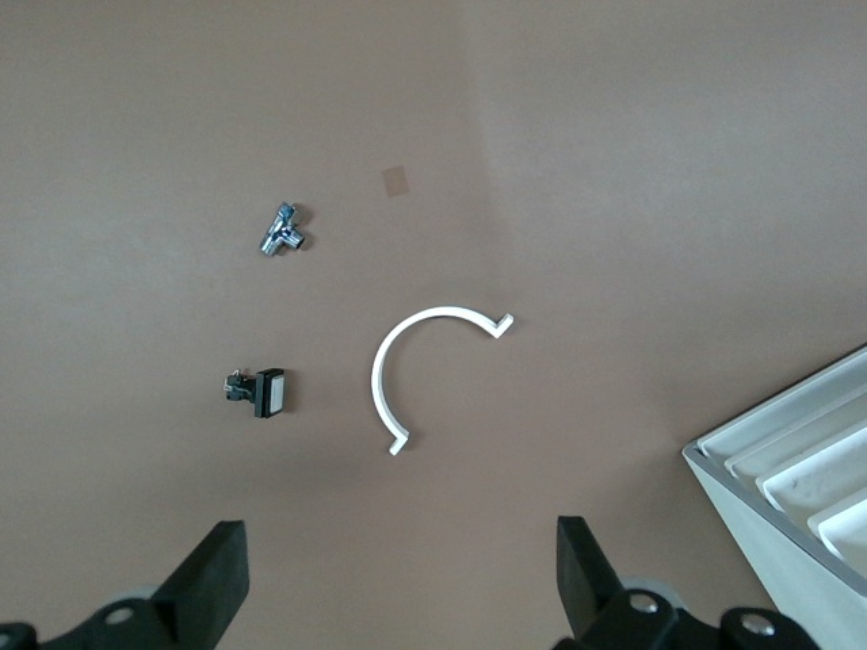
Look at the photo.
### Compute the x-y correction (end-effector frame, no approach) needed to point the gripper at the curved white strip. [inches] Roughly is fine.
1 inch right / 2 inches up

### What is the depth gap between the gripper fingertips and the curved white strip, along the approach direction only, in inches? Roughly is fine.
Approximately 16 inches

